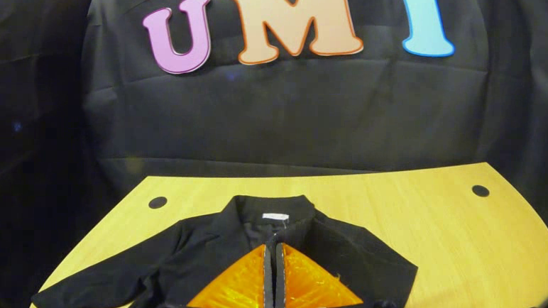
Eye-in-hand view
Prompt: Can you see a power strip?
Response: No

Prompt: In terms of distance from the camera, does the black garment at column 249, row 232 exceed the point at column 429, row 128?
Response: No

Prompt: Between the point at column 109, row 231 and the point at column 209, row 9, which is further from where the shot was taken?
Response: The point at column 209, row 9

Prompt: Quick one: depth of the point at column 229, row 120?
Response: About 76.0 centimeters

